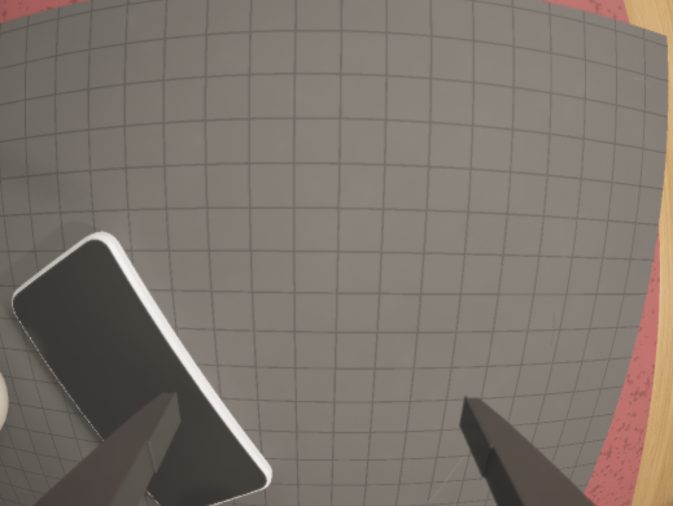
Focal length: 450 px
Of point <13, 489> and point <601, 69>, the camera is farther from point <13, 489>.
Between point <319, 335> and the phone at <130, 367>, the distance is 4 inches.
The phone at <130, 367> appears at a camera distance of 8 inches.
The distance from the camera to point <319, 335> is 8 inches.
